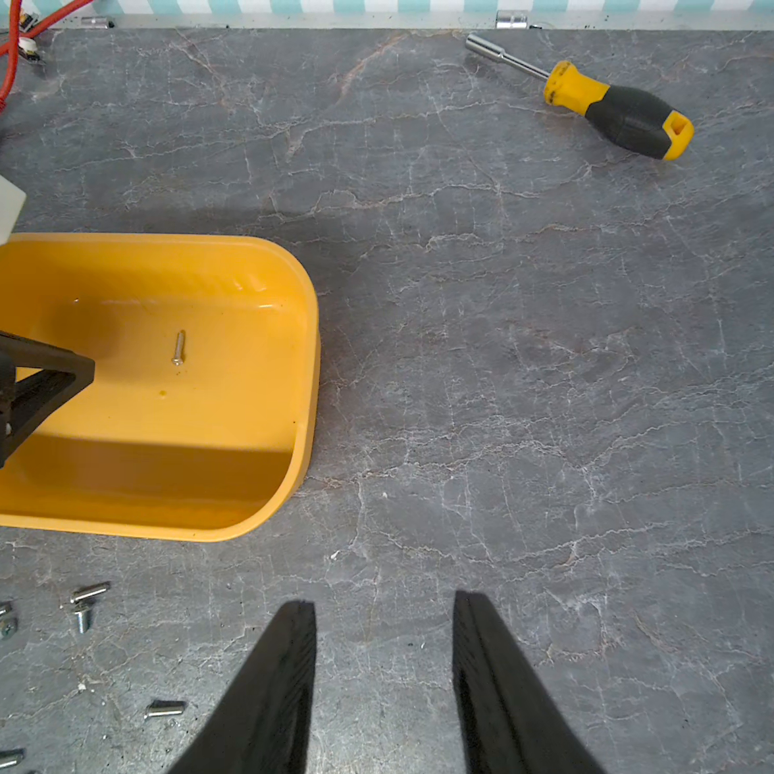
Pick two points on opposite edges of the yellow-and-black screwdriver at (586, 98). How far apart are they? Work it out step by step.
Actual size ≈ 18.8 cm
Endpoints: (466, 47), (688, 142)
Apparent size = √((688 - 466)² + (142 - 47)²) = 241 px
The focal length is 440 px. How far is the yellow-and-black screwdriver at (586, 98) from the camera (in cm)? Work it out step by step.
Depth = focal length · actual size / apparent size = 440 · 18.8 / 241 = 34.3 cm
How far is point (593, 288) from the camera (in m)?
0.316
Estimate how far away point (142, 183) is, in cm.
36.5
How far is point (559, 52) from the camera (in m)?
0.366
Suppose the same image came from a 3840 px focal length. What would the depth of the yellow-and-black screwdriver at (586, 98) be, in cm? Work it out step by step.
Depth = focal length · actual size / apparent size = 3840 · 18.8 / 241 = 299.6 cm
